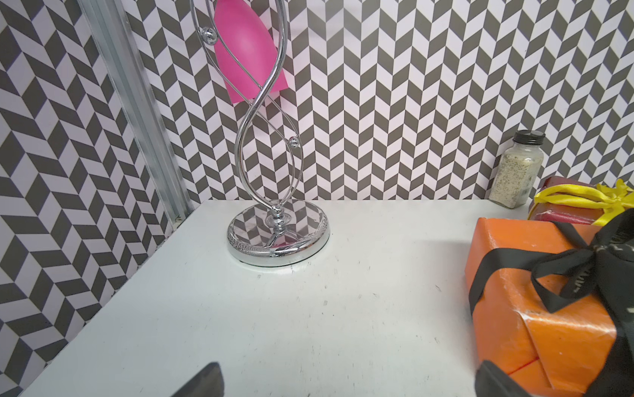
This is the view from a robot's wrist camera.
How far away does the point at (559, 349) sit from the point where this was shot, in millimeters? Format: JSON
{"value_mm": 148}

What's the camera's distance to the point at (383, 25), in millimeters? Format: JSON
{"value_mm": 389}

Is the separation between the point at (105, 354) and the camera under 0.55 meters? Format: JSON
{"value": true}

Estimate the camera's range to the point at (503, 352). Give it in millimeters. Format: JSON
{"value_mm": 166}

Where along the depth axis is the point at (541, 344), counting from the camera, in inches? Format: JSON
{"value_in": 5.9}

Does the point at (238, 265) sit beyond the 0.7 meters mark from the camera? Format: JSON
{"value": false}

